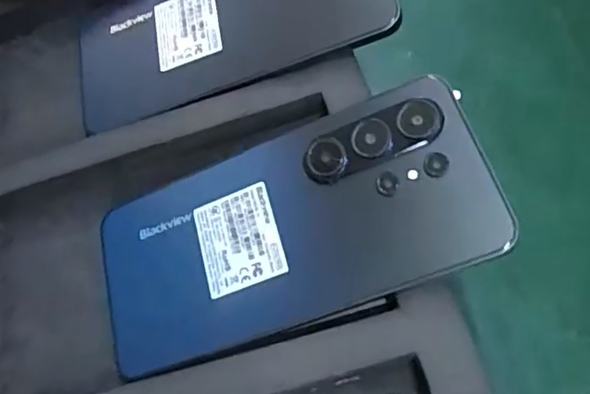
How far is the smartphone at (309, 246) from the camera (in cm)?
23.7
